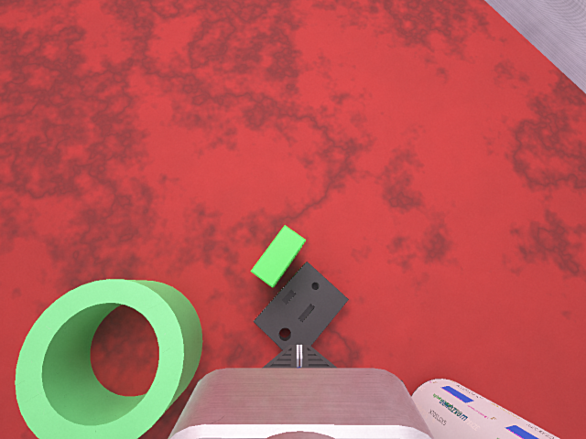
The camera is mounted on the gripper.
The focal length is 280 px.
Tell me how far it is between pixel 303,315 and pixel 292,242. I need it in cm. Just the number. 7.4
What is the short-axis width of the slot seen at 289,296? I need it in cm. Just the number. 0.6
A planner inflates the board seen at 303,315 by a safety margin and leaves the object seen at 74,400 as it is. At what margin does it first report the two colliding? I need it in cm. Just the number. 4.6
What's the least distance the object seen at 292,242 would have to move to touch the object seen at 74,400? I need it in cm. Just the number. 6.1
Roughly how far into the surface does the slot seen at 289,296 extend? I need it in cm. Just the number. 0.3
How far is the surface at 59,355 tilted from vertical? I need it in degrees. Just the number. 0
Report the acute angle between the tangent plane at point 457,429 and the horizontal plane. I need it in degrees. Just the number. 90
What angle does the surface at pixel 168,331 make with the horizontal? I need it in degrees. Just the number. 0
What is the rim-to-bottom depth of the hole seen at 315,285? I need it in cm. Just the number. 0.9
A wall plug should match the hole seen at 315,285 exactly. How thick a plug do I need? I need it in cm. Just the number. 0.7
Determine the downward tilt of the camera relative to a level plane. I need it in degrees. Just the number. 76
